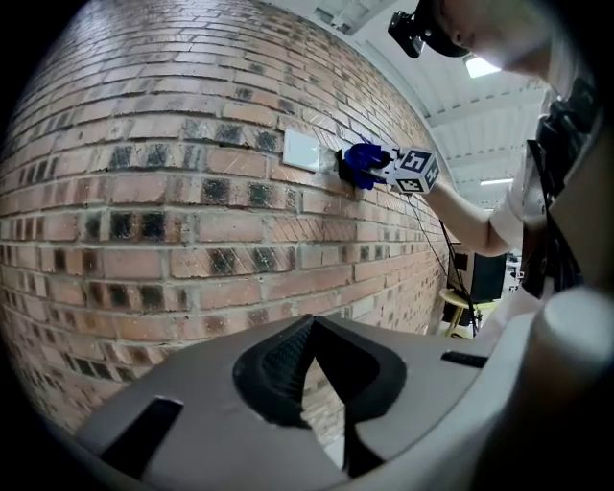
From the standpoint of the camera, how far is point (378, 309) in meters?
0.490

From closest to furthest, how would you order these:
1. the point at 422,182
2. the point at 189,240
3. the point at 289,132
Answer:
the point at 189,240, the point at 422,182, the point at 289,132

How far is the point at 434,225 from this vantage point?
913mm

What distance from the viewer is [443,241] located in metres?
1.171

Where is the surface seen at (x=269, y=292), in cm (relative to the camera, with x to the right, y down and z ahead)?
(-7.9, 9.7, 27.4)

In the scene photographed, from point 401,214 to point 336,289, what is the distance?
1.508ft

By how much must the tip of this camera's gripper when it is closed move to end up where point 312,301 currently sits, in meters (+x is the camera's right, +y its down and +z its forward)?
(0.000, 0.083, 0.219)

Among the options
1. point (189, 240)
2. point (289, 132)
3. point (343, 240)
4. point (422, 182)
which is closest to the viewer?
point (189, 240)

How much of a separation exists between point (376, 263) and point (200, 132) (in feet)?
1.887

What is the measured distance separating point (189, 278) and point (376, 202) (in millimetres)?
538

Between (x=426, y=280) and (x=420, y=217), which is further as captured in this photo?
(x=426, y=280)

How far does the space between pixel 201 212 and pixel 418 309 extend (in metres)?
1.193

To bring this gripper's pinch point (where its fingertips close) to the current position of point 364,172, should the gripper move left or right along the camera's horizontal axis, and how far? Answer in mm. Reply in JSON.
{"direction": "right", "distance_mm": 137}

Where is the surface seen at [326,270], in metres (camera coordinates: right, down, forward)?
(0.043, 0.066, 0.348)

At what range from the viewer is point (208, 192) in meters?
0.210

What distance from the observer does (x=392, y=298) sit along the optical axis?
547 millimetres

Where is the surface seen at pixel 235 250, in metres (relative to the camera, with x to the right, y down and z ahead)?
(-0.129, 0.012, 0.239)

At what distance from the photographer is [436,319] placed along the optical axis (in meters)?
1.214

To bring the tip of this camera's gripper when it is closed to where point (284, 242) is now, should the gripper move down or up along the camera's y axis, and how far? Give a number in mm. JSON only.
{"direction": "up", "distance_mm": 57}

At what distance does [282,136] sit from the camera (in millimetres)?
275

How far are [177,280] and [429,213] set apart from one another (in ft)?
4.167

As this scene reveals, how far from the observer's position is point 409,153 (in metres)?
0.237

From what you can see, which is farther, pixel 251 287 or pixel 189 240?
pixel 251 287

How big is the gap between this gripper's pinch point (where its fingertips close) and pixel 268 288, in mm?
188

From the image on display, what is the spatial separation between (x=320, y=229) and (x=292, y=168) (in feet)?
0.498

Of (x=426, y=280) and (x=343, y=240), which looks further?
(x=426, y=280)

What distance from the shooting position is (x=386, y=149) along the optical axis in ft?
0.979
